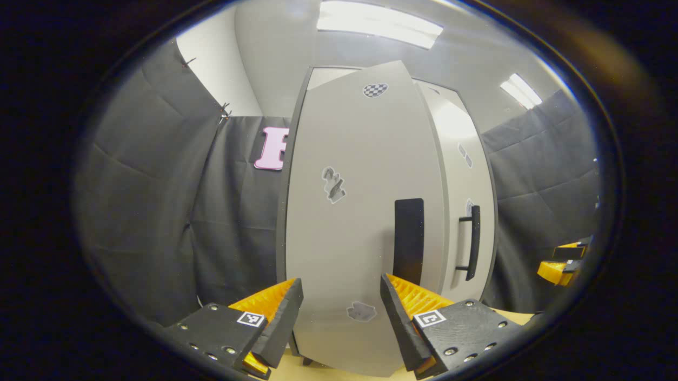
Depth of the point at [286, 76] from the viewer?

roughly 1.816 m

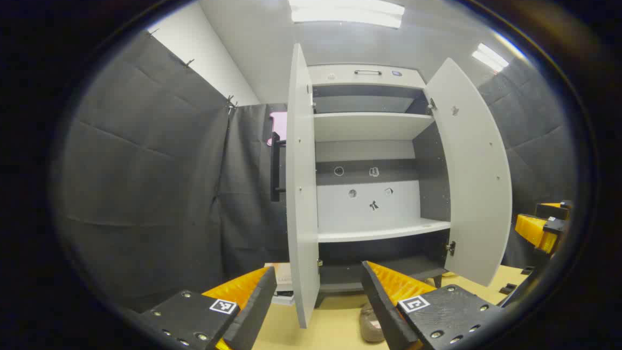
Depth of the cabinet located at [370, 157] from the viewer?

roughly 0.784 m

